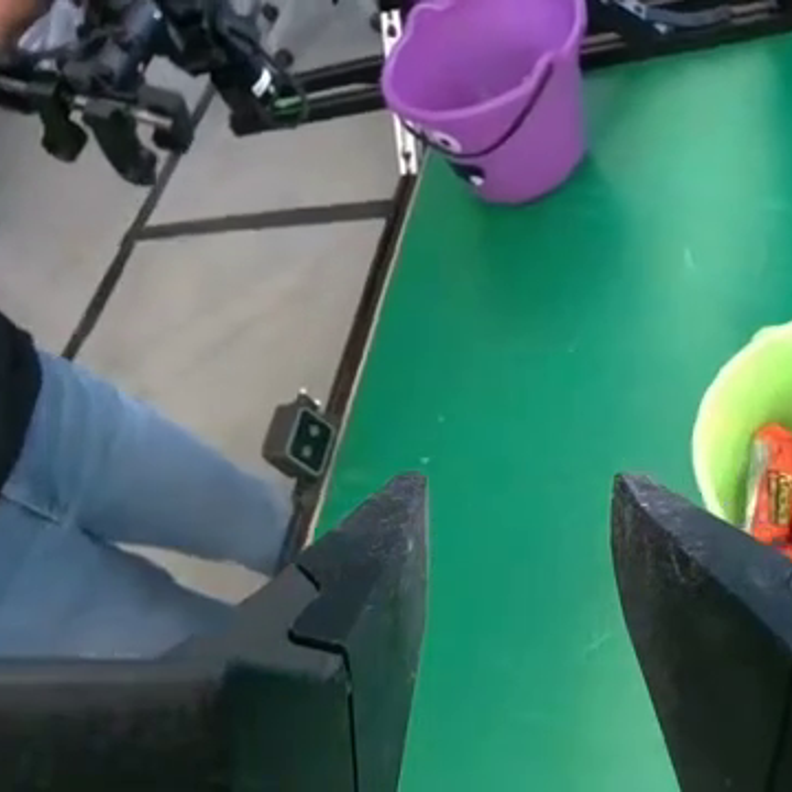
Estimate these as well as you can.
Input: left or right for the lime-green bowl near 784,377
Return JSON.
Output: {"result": "right"}
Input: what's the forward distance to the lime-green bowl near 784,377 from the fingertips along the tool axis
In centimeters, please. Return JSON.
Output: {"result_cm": 27}
